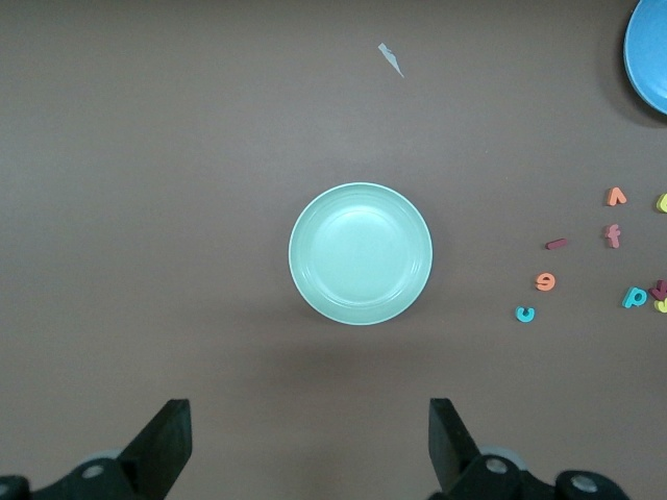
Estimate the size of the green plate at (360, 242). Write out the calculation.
Actual span ≈ 19.7 cm
Edges: (360, 182), (360, 324)
Span in pixels = 324 − 182 = 142 px
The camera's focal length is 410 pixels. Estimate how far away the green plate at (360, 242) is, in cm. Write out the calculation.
Distance = focal length × actual span / span in pixels = 410 × 19.7 / 142 = 56.9 cm
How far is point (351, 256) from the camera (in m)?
0.57
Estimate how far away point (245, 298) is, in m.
0.59
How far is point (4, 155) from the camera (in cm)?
57.8
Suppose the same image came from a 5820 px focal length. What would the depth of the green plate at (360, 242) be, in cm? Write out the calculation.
Distance = focal length × actual span / span in pixels = 5820 × 19.7 / 142 = 807.4 cm
